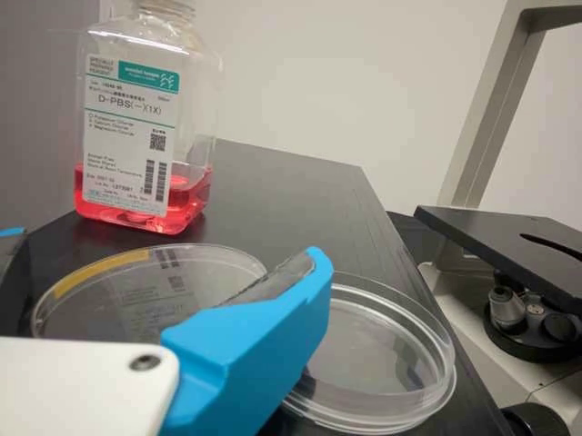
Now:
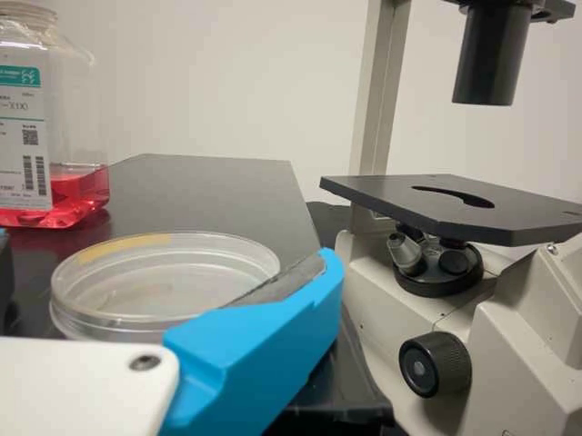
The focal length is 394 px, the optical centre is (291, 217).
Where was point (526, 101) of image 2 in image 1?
out of view
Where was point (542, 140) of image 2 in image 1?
out of view
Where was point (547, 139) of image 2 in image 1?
out of view
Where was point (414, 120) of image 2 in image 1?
hidden
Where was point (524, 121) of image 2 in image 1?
out of view
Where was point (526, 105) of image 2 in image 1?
out of view
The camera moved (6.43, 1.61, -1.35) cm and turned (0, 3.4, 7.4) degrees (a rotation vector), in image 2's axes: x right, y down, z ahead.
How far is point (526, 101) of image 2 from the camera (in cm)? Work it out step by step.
Same point in image 1: out of view, so can't triangulate
Depth by eye ≈ 82.6 cm
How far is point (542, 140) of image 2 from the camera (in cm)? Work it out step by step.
Same point in image 1: out of view, so can't triangulate
Depth by eye ≈ 84.3 cm
